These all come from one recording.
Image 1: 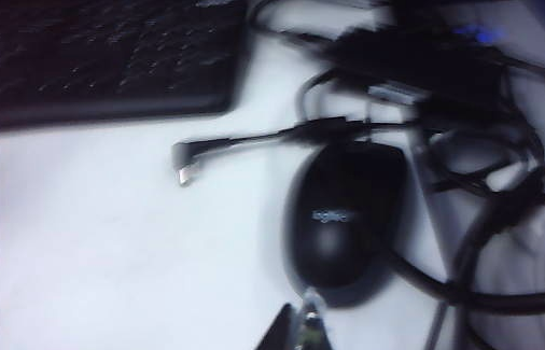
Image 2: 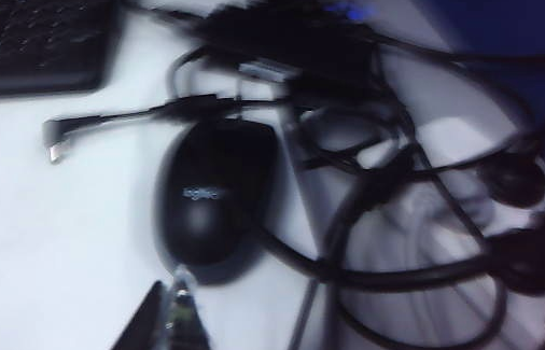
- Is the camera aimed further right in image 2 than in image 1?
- Yes
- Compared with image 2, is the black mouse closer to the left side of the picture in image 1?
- No
